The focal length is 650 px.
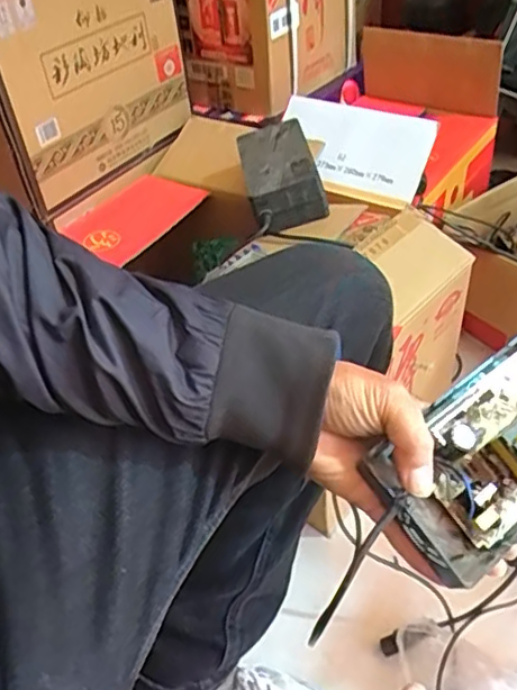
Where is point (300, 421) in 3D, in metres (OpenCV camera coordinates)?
(0.027, 0.048, 0.413)

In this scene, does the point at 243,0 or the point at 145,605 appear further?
the point at 243,0

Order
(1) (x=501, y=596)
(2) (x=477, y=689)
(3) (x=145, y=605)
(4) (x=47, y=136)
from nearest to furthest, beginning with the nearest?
(3) (x=145, y=605) → (2) (x=477, y=689) → (1) (x=501, y=596) → (4) (x=47, y=136)

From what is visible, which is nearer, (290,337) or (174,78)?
(290,337)

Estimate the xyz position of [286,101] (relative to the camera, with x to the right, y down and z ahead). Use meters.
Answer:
(0.046, -0.407, 1.067)

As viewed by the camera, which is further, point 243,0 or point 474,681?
point 243,0

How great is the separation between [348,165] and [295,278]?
55.6 centimetres

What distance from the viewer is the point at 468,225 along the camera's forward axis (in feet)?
3.46

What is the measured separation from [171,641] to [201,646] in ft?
0.09

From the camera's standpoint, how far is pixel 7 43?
2.666 ft

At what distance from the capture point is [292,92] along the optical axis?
107.1 cm

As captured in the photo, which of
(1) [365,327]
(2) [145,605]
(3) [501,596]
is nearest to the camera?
(2) [145,605]

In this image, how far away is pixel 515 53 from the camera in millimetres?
1229

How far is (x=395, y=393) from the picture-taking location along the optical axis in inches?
15.68

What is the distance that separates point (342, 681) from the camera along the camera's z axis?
0.74 metres

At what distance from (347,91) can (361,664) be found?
97.0cm

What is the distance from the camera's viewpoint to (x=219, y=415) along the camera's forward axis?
0.41 meters

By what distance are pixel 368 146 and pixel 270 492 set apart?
2.047 ft

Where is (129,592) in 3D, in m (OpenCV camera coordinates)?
(-0.074, 0.143, 0.389)

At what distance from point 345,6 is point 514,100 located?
0.42 m

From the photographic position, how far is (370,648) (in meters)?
0.78

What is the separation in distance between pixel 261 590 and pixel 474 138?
890 millimetres

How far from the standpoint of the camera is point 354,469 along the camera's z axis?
1.384 feet
